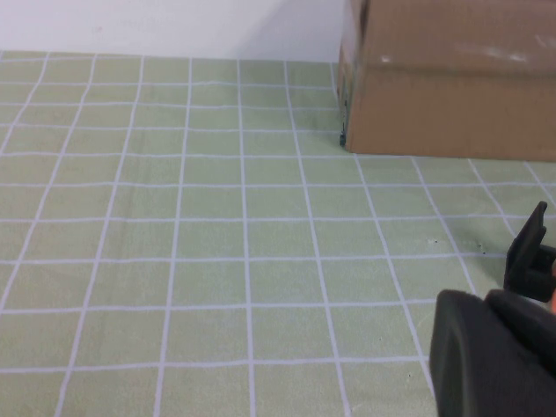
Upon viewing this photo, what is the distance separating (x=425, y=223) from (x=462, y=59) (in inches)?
4.74

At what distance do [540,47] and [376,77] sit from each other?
113 mm

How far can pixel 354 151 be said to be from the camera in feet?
1.480

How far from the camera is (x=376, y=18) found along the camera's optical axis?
373mm

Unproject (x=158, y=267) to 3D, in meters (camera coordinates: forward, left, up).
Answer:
(0.351, 0.079, -0.039)

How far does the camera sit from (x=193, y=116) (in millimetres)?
489

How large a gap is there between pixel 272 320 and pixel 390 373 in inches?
2.94

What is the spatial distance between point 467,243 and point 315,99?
21.5 cm

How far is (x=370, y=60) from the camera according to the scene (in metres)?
0.394

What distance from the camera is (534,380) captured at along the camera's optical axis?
7.3 cm

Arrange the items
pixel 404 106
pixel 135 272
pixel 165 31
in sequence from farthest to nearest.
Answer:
pixel 165 31
pixel 404 106
pixel 135 272

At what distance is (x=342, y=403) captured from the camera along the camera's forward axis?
28.7 cm

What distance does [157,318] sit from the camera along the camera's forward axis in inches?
12.62

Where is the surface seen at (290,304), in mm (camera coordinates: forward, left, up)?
(334, -8, -61)

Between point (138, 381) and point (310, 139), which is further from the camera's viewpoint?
point (310, 139)

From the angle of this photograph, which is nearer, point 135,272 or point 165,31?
point 135,272

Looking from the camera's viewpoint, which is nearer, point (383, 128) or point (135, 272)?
point (135, 272)

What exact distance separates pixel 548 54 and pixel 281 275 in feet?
0.807

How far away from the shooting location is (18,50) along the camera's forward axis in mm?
565

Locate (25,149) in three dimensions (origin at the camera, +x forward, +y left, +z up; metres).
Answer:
(0.439, 0.206, 0.048)

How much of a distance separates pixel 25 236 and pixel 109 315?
0.095 meters

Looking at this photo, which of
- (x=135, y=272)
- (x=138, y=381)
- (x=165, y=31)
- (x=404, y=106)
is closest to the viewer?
(x=138, y=381)

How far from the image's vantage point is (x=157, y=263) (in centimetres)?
35.3
